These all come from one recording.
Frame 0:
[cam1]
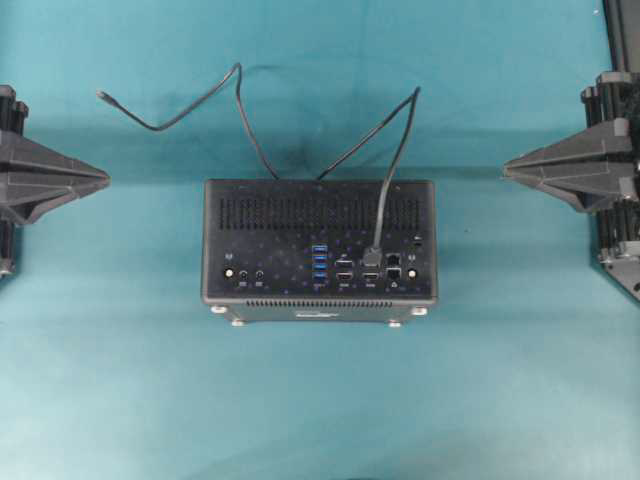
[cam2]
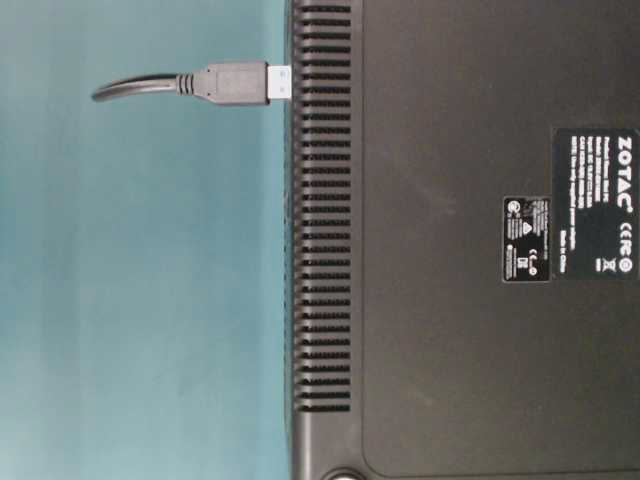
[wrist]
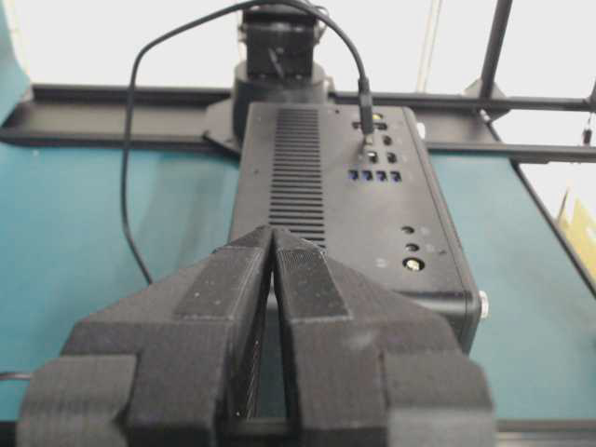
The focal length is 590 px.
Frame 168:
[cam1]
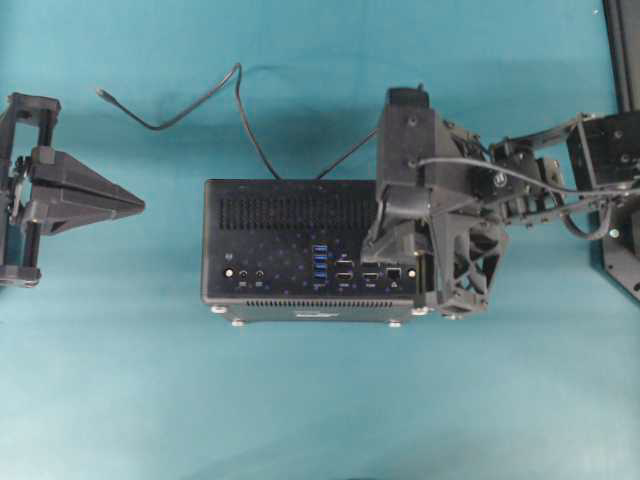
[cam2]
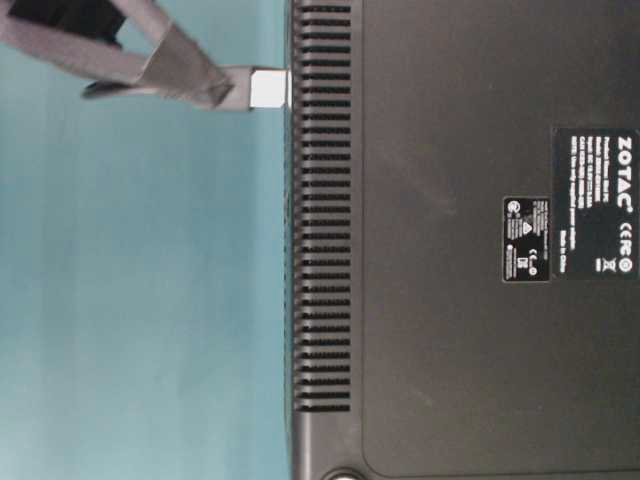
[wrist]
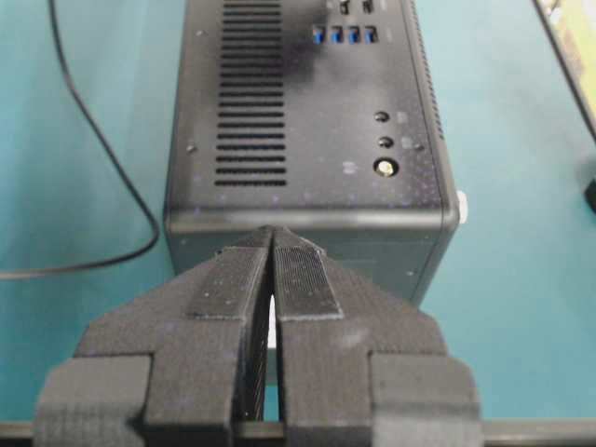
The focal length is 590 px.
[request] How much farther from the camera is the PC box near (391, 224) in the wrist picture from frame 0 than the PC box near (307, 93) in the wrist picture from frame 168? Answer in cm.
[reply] 4.2 centimeters
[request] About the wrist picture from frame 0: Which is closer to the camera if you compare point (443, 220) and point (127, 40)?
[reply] point (443, 220)
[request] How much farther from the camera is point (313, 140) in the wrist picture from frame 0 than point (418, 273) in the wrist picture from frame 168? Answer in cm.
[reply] 11.7 centimeters
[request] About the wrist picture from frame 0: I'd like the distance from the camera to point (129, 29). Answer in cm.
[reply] about 109.0 centimeters
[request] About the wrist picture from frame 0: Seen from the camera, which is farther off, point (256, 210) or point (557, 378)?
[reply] point (557, 378)
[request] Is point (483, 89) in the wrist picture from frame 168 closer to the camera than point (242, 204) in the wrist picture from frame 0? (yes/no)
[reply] no
